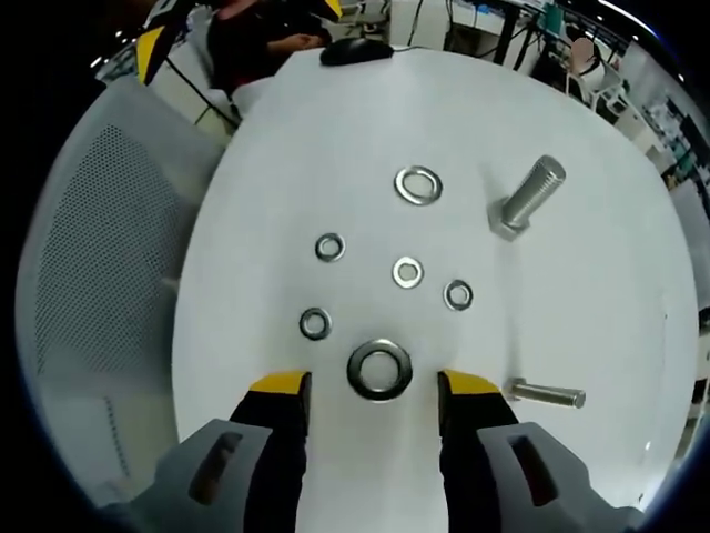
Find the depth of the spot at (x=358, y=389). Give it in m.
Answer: approximately 0.118 m
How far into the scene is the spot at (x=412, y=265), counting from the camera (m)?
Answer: approximately 0.140 m
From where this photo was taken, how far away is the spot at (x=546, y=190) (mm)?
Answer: approximately 96 mm
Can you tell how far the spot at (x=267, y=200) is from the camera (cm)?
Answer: approximately 16.0 cm
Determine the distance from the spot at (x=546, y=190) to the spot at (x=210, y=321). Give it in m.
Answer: approximately 0.223 m
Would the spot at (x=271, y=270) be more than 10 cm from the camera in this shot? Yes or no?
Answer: yes
